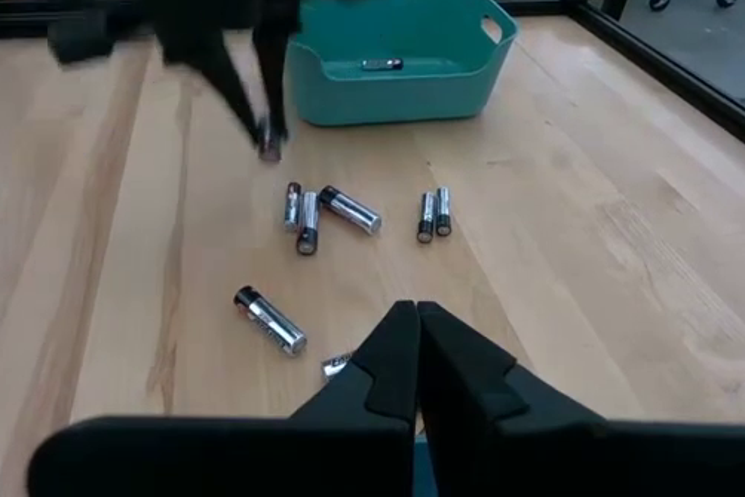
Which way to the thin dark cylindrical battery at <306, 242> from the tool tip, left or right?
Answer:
The answer is left.
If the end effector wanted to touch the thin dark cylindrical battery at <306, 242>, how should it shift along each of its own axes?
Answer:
Move 5.3 cm to the left, 5.8 cm down and 18.9 cm forward.
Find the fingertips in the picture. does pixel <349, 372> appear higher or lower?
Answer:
Pixel <349, 372> is lower in the picture.
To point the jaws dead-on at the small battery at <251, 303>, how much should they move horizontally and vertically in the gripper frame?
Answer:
To center the small battery at <251, 303> on the tool axis, the gripper moves 7.8 cm to the left and 7.6 cm down.
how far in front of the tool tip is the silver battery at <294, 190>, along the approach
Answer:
Approximately 23.8 cm.
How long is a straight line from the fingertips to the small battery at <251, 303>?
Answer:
Looks like 17.9 cm.
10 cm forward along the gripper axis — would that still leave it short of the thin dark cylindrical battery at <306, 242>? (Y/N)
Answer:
Y
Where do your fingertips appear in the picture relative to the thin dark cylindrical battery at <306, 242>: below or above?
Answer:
The fingertips appear below the thin dark cylindrical battery at <306, 242> in the picture.
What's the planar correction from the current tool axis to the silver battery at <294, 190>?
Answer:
To center the silver battery at <294, 190> on the tool axis, the gripper moves 6.7 cm to the left and 3.7 cm down.
